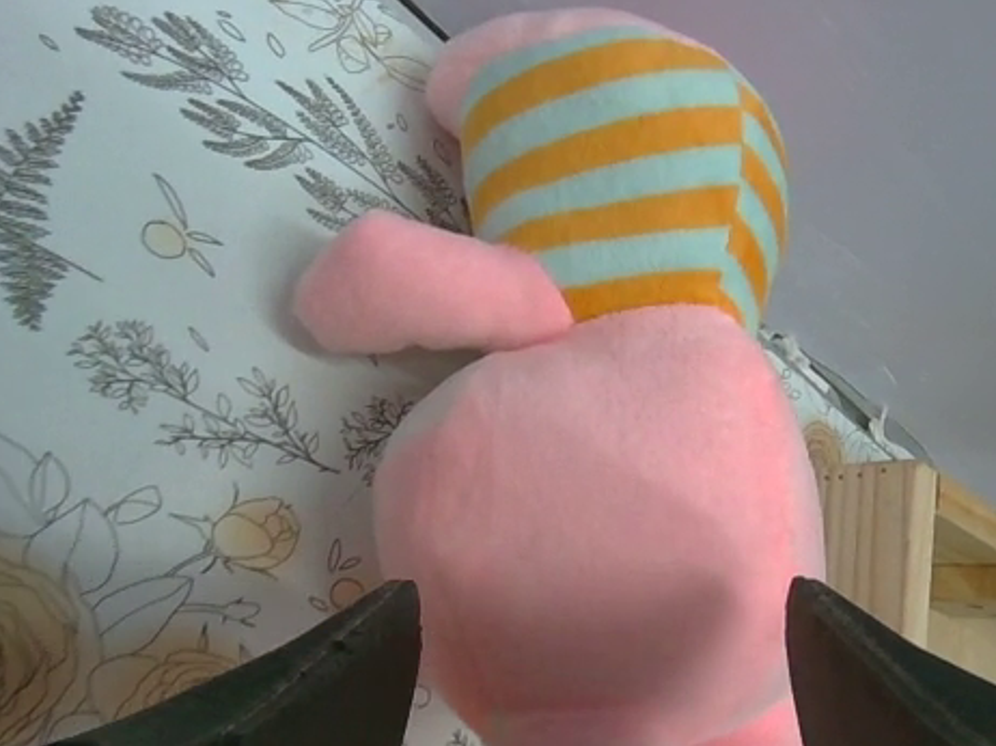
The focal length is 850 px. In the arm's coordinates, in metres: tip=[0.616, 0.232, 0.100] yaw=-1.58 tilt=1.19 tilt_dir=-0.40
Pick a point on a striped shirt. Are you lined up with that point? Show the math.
Striped shirt: at (624, 156)
Going straight down, the gripper lands at: (583, 597)
Error right in the picture ~ 0.016 m
Error up in the picture ~ 0.095 m
Picture right, in the arm's axes = (cos(yaw), sin(yaw)) = (cos(-1.58), sin(-1.58)) = (-0.009, -1.000)
Picture up, in the arm's axes = (-sin(yaw), cos(yaw)) = (1.000, -0.009)
Move = error right * picture right + error up * picture up = 0.016 * (-0.009, -1.000) + 0.095 * (1.000, -0.009) = (0.095, -0.017) m
Target = tip + move = (0.616, 0.232) + (0.095, -0.017) = (0.711, 0.215) m
Distance to move = sqrt(0.095**2 + (-0.017)**2) = 0.097 m
Lined up (within 0.02 m)? 0.097 >= 0.02, so no
